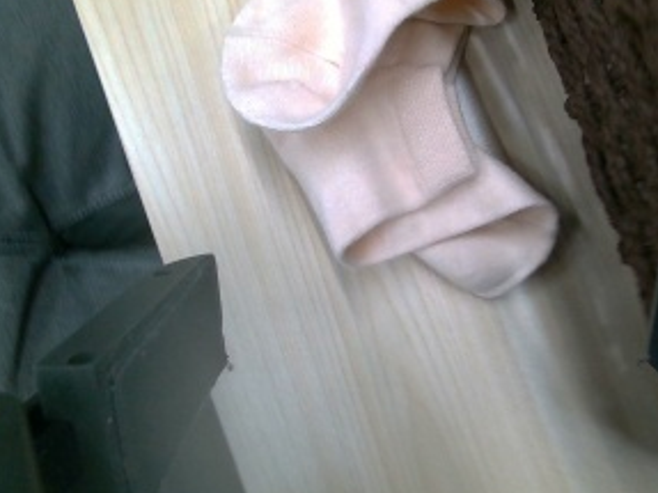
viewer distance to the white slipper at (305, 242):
Not in view
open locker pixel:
Not in frame
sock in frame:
Yes
